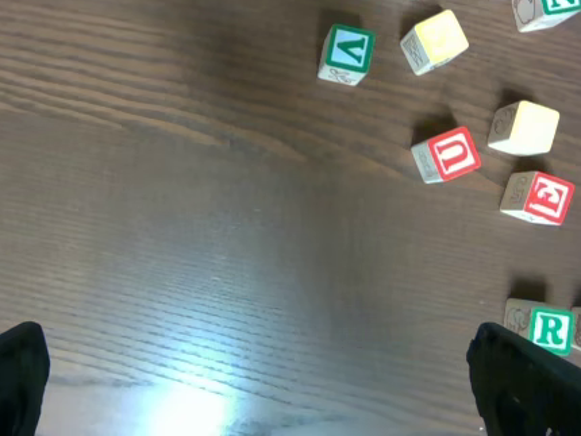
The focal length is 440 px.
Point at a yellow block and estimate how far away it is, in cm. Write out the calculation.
Pixel: (438, 30)
Opposite edges: (432, 18), (452, 57)
Size in the image = √((452 − 432)² + (57 − 18)²) = 44 px
Physical size ≈ 3.0 cm
Depth = focal length × physical size ÷ size in the image = 440 × 3.0 ÷ 44 = 30.0 cm
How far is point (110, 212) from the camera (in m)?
0.321
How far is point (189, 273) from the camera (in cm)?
32.1
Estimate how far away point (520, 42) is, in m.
0.332
